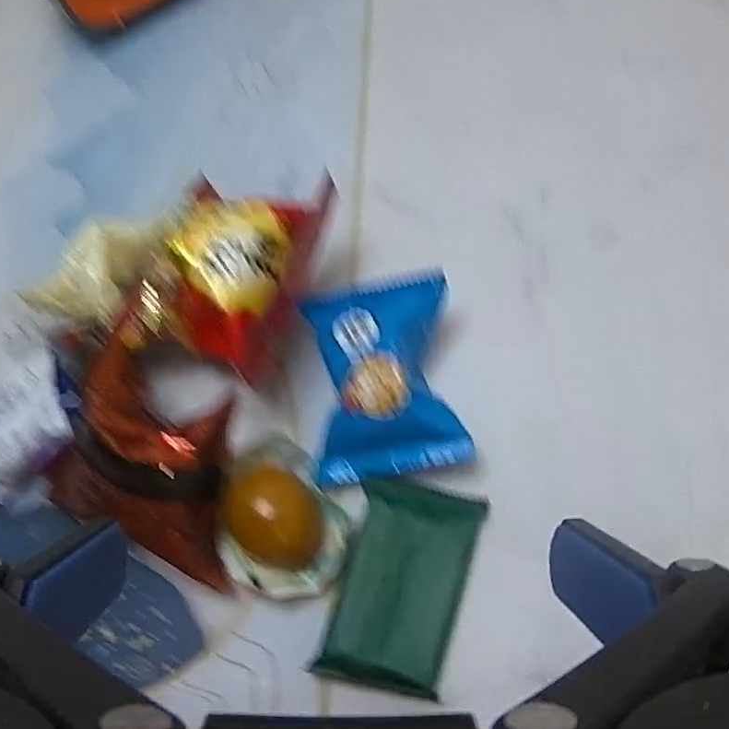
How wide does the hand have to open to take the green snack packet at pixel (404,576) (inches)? 1.9
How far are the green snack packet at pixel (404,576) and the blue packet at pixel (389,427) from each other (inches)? 2.4
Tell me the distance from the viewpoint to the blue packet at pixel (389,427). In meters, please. 0.281
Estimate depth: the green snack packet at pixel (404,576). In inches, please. 10.5
